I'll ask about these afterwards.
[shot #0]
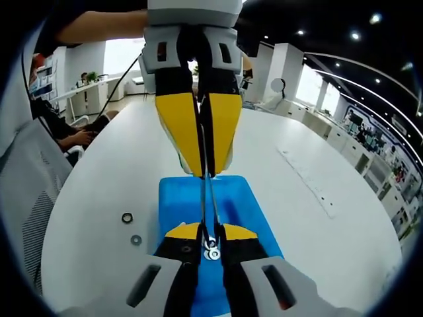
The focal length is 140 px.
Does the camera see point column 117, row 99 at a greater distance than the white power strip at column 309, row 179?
yes
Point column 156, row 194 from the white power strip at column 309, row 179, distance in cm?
It's about 37.9 cm.
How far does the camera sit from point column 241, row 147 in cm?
About 39.1 cm.
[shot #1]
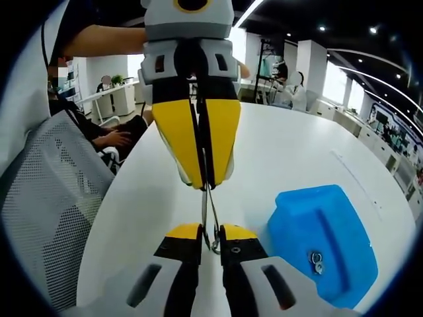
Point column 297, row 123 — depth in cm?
Roughly 49.8 cm from the viewpoint.
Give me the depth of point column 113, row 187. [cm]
It's roughly 18.9 cm from the lens.
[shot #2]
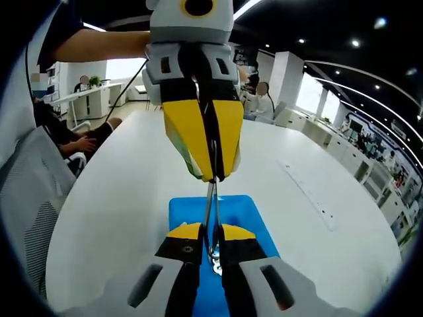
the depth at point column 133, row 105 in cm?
337.6 cm.
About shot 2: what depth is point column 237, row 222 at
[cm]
21.7 cm, roughly.
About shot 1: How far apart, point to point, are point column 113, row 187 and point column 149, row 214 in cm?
roughly 9.0 cm
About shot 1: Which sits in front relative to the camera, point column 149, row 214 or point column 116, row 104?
Point column 149, row 214 is closer.
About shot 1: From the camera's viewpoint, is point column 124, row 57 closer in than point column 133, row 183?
no
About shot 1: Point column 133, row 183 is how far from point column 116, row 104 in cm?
It comes to 344.9 cm.
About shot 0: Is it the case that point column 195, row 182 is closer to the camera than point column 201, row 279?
no
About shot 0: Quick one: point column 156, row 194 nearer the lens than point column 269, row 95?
yes
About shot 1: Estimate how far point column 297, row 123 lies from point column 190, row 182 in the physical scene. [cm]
58.9 cm or so.
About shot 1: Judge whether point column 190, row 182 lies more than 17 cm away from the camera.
no
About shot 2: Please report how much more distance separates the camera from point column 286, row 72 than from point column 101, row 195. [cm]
It's 279.8 cm farther away.
